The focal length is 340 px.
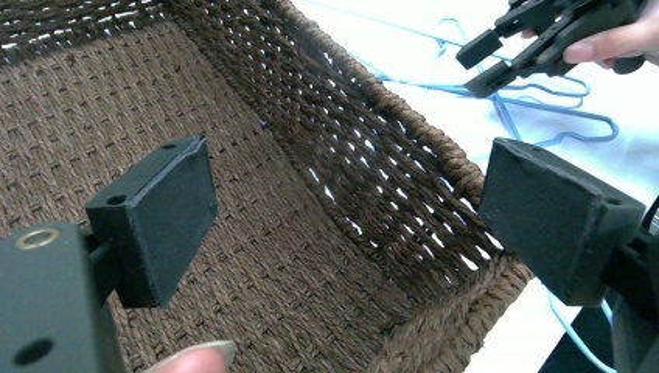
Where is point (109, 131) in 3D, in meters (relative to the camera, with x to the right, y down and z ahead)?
(-0.168, -0.042, 0.257)

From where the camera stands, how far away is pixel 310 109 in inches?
8.24

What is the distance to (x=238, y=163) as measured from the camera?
25.8 centimetres

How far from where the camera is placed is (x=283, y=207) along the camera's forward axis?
243 millimetres

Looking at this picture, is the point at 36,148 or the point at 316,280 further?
the point at 36,148

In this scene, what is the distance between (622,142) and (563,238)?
0.38m

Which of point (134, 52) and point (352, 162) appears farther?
point (134, 52)

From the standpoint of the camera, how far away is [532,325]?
22.5cm

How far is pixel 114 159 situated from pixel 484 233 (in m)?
0.25

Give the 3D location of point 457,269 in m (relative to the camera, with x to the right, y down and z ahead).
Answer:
(0.064, 0.042, 0.166)

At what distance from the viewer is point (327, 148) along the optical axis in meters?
0.22

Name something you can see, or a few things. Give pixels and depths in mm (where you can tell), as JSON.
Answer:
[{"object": "basket", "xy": [404, 148], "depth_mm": 157}, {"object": "hangers", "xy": [535, 97]}]

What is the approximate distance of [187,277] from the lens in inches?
8.12

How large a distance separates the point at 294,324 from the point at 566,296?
0.16m

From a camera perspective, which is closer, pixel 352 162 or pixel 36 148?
pixel 352 162

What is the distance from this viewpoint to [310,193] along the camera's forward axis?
0.828 feet

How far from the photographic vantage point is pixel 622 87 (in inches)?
15.70

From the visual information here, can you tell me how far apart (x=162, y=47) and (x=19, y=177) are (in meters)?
0.16
